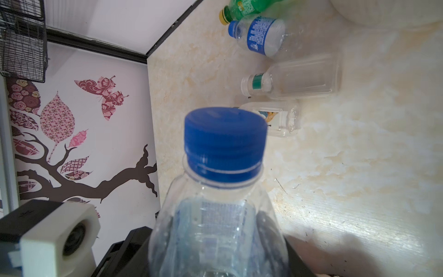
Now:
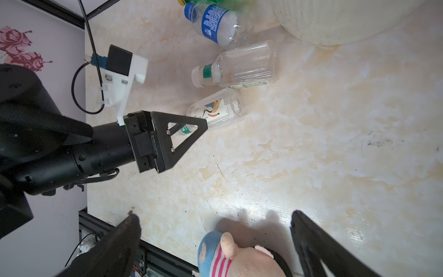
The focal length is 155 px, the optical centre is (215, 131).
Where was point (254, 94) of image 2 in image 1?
[314, 101]
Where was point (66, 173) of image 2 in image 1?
moved
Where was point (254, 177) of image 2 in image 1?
[323, 194]
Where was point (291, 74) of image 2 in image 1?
[364, 71]
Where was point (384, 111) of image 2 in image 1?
out of view
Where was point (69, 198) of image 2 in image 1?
[148, 203]
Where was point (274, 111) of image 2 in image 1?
[342, 117]
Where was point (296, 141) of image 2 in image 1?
[380, 152]
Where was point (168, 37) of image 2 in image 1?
[214, 56]
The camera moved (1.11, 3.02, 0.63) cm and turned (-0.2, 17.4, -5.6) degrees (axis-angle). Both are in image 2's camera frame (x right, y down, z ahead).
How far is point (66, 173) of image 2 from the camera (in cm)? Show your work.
In image 1: it moved, so can't triangulate
Depth by eye ≈ 17.3 cm
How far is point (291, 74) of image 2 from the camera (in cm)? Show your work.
In image 1: (364, 71)
Lens distortion: small
Corrected for the turn = (364, 71) rotated by (0.2, -17.4, 5.6) degrees = (296, 92)
Parallax in y = 92 - 74 = 18 px
Pixels from centre = 92 - 131 = -39 px
Depth = (focal length · move down - pixels from centre · move ahead) / parallax = (155 · 3.02 - (-39) · 0.63) / 18 = (468.1 - (-24.57)) / 18 = 492.67 / 18 = 27.4 cm
